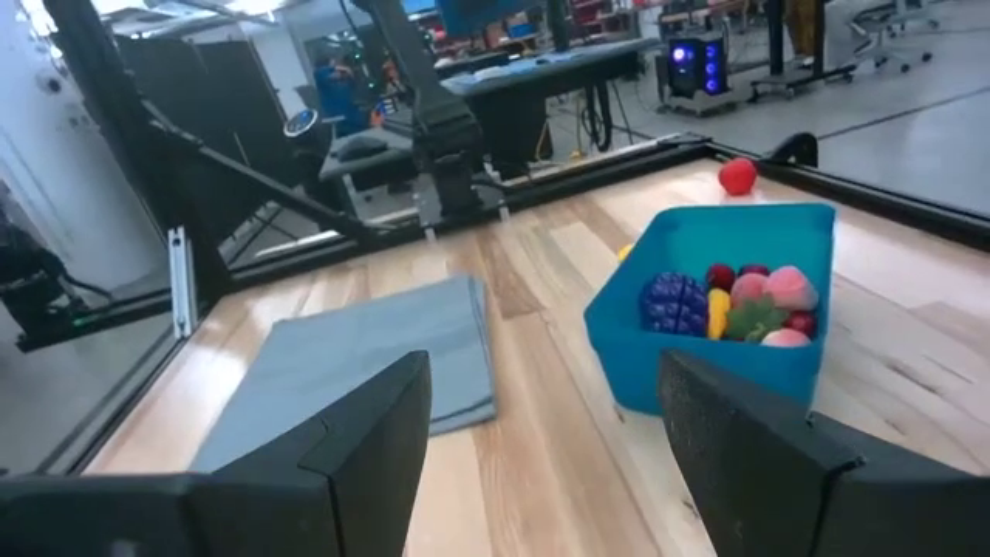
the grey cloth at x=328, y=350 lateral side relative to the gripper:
Left.
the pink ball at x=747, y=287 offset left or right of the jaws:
168 mm right.
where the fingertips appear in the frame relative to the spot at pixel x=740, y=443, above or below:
Above.
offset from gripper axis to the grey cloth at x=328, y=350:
171 mm left and 175 mm down.
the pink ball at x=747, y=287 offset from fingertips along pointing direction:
234 mm.
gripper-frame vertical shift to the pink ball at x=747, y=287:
73 mm down.
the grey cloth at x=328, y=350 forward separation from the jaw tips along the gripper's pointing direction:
327 mm.
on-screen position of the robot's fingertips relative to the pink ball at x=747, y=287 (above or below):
Below.
